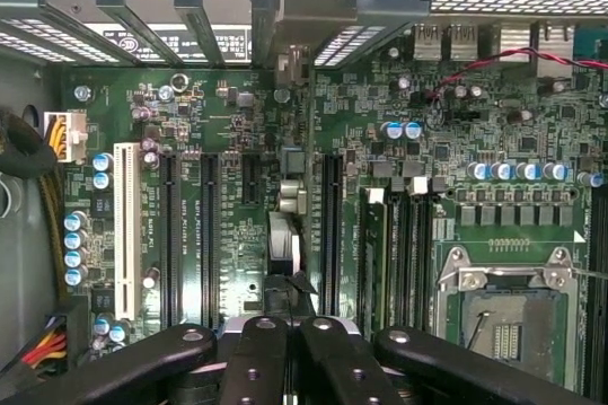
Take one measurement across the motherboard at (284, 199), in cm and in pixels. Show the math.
Actual size ≈ 27.5 cm
Edge pixels: (66, 184), (592, 221)
Size in the image = √((592 − 66)² + (221 − 184)²) = 527 px
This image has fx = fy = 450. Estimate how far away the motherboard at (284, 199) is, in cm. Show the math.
Distance = focal length × actual size / size in the image = 450 × 27.5 / 527 = 23.5 cm
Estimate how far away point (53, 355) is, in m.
0.197
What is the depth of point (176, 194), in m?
0.225
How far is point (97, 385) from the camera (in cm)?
8.0
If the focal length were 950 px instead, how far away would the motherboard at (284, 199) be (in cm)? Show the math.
Distance = focal length × actual size / size in the image = 950 × 27.5 / 527 = 49.6 cm
